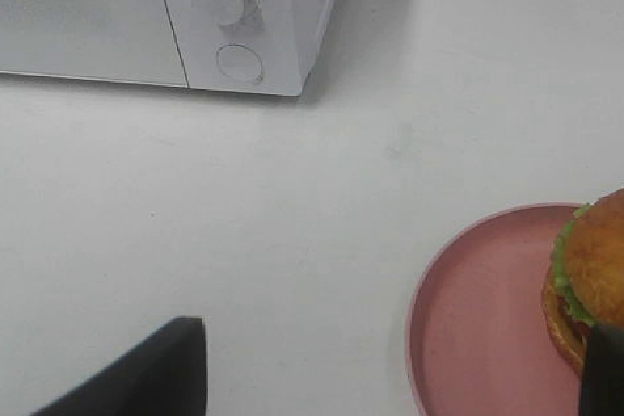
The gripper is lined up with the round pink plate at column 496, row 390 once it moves 6 cm to the right and 16 cm down.
